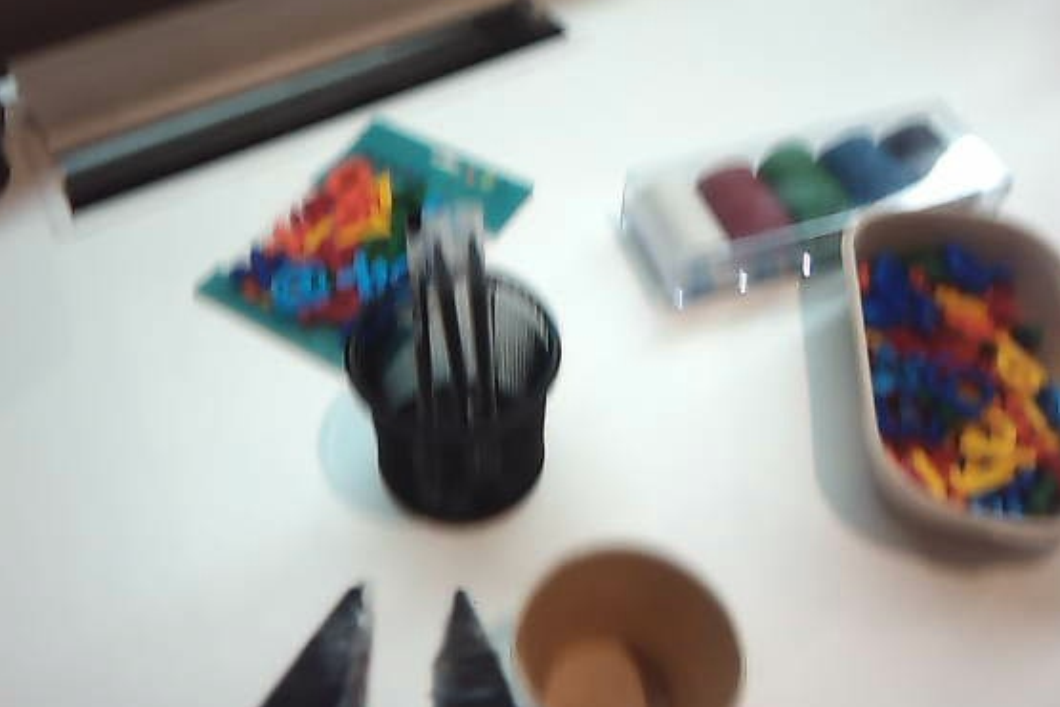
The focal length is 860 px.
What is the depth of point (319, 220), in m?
0.524
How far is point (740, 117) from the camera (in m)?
0.593
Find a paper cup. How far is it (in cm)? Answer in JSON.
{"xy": [627, 648], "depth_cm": 36.6}
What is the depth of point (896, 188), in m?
0.496
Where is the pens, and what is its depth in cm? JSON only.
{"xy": [445, 318], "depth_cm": 37.4}
